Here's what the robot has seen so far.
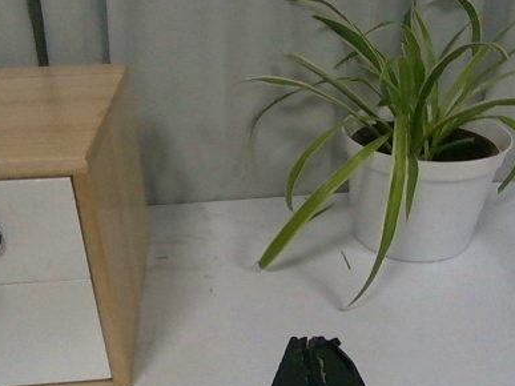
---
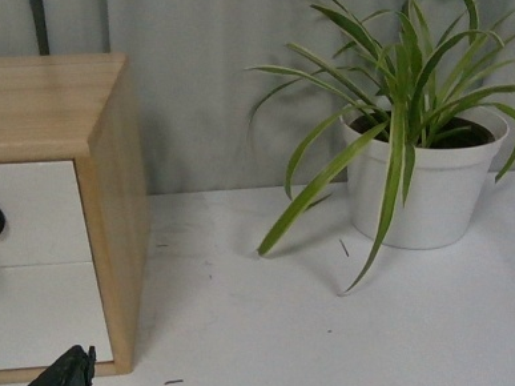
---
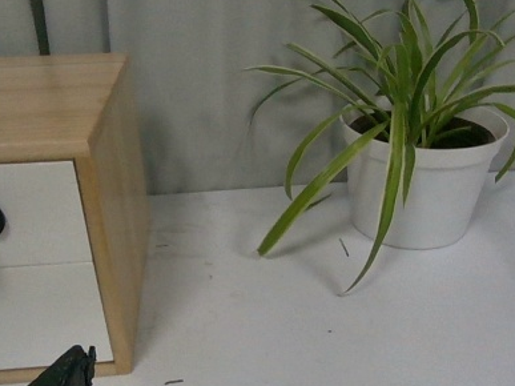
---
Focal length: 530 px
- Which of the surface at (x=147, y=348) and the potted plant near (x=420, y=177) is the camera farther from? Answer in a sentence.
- That would be the potted plant near (x=420, y=177).
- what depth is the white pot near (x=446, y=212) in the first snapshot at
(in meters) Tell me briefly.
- About 0.562m.
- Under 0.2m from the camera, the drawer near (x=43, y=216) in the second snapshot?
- no
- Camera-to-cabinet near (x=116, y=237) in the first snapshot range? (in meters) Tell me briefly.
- Approximately 0.415m.
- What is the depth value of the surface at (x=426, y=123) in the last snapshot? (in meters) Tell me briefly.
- 0.590m or so.
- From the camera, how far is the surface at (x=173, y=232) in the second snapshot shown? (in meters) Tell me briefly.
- Around 0.645m.
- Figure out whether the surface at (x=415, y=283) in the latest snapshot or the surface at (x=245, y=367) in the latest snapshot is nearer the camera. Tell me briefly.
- Should be the surface at (x=245, y=367) in the latest snapshot.
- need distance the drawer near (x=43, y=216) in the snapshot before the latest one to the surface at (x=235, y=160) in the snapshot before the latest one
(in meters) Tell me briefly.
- Approximately 0.379m.
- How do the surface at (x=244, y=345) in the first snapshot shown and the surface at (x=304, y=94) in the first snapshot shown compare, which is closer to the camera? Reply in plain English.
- Should be the surface at (x=244, y=345) in the first snapshot shown.
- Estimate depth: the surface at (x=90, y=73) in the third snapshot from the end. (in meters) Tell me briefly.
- 0.527m, roughly.
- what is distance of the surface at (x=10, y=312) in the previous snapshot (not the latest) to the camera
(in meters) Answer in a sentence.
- The camera is 0.392m from the surface at (x=10, y=312) in the previous snapshot (not the latest).
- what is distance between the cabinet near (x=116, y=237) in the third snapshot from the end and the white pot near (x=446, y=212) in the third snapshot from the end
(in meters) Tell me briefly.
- 0.343m
